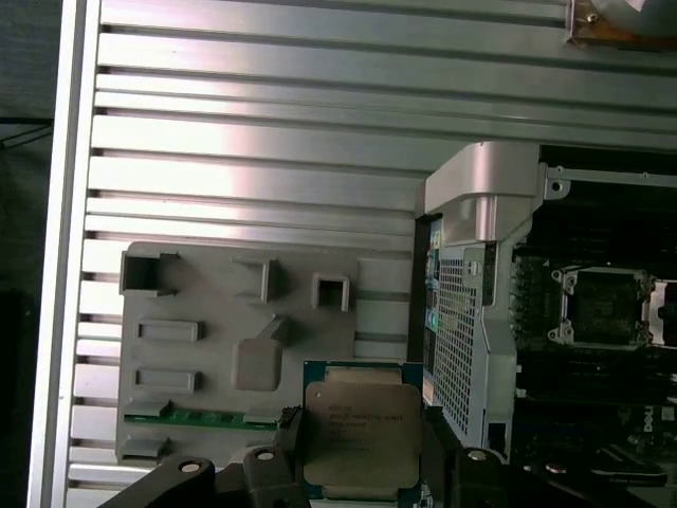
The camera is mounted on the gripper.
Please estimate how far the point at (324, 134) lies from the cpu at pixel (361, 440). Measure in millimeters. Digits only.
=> 313
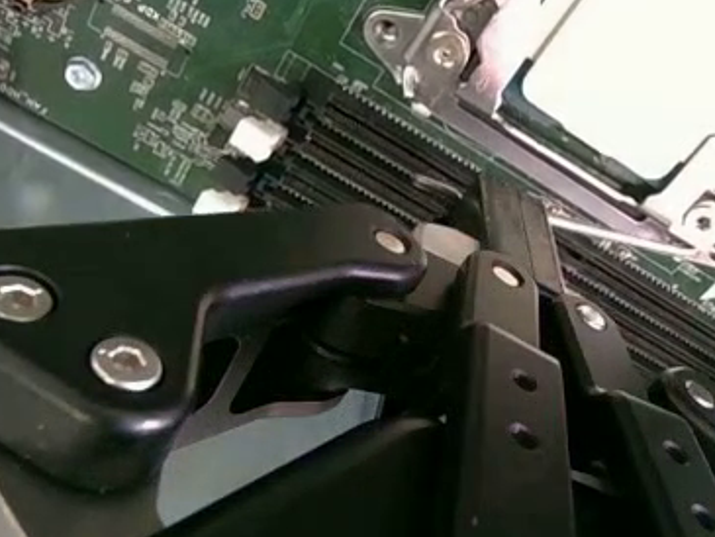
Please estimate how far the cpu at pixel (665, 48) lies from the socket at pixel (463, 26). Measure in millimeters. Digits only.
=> 40
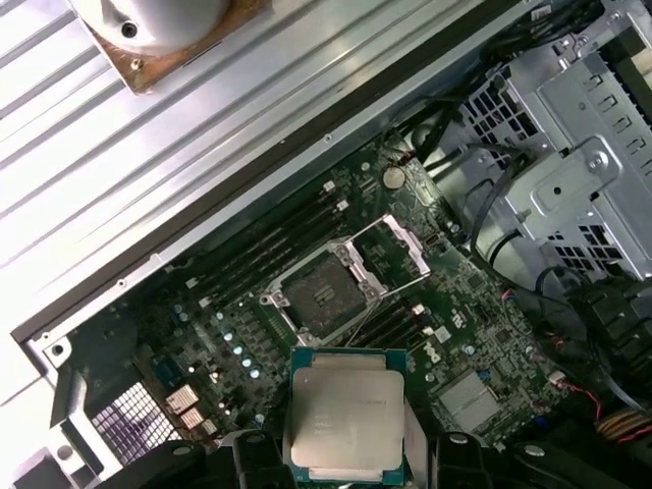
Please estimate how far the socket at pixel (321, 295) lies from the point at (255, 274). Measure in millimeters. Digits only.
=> 63
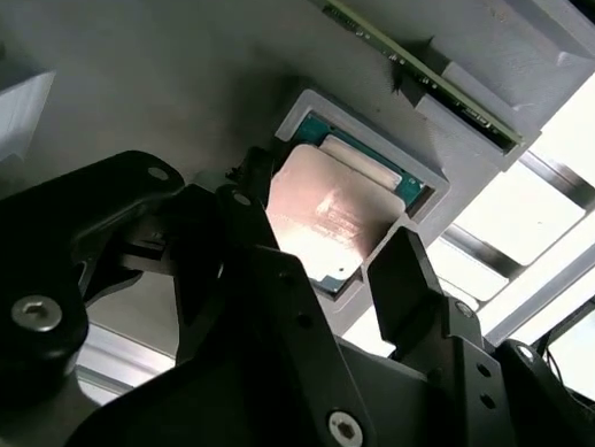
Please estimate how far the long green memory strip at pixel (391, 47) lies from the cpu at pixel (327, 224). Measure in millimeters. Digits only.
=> 57
